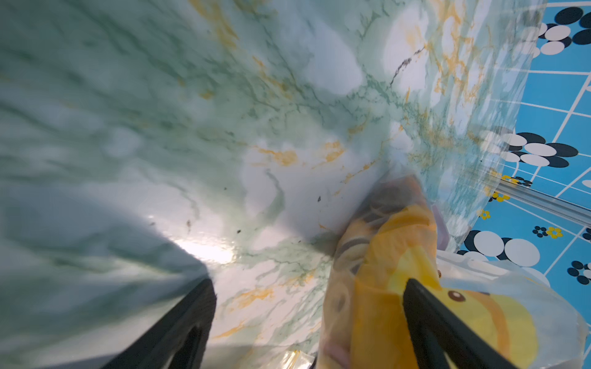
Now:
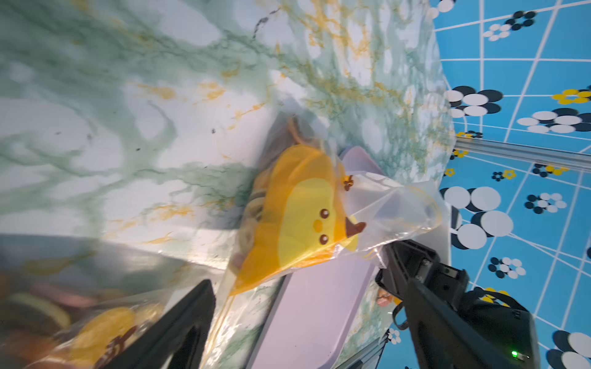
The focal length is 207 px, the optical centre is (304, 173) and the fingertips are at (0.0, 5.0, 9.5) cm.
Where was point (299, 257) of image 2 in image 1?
out of view
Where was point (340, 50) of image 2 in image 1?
[455, 96]
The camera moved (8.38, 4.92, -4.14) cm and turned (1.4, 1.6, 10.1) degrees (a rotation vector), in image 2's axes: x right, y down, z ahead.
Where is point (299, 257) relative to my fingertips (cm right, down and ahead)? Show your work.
In image 1: out of view, so can't triangulate
Depth by eye ≈ 15.5 cm
Right of the camera ≈ -0.4 cm
Down from the camera ≈ 5.9 cm
From the fingertips = (right, down, depth) - fingertips = (-0.4, 5.9, 15.5) - (0.0, 5.0, 9.5) = (-0.4, 0.9, 6.0) cm
Between the fingers? no
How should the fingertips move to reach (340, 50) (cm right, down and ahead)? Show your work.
In image 1: (455, 96)
Lens distortion: small
With the camera's turn undone = (455, 96) rotated by (-1.4, -1.6, -10.1) degrees = (430, 79)
Shift in x = 430 - 340 = 90 px
Pixels from centre = 430 - 304 = 126 px
Depth = (focal length × move right - pixels from centre × move ahead) / shift = (207 × 8.38 - 126 × (-4.14)) / 90 = (1734.66 - (-521.64)) / 90 = 2256.3 / 90 = 25.1 cm
Right of the camera ≈ 4.2 cm
Down from the camera ≈ -14.0 cm
From the fingertips = (right, down, depth) - fingertips = (4.2, -14.0, 25.1) - (0.0, 5.0, 9.5) = (4.2, -19.0, 15.6) cm
Between the fingers? no
